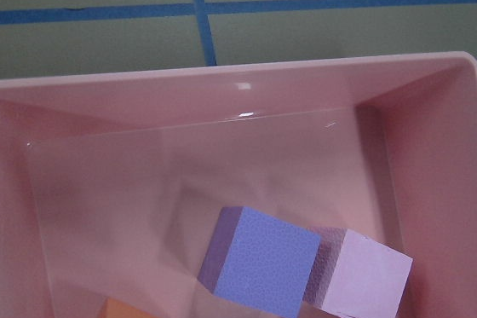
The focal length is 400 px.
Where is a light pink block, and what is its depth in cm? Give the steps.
Pixel: (359, 275)
Edges: (339, 316), (366, 236)
Size in the image = sqrt((366 - 339)^2 + (316 - 236)^2) = 84 px
Physical size ≈ 6.1 cm
Depth = focal length * physical size / size in the image = 400 * 6.1 / 84 = 29.0 cm
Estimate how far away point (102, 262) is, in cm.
28.9
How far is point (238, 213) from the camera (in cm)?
26.9
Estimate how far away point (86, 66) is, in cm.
29.6
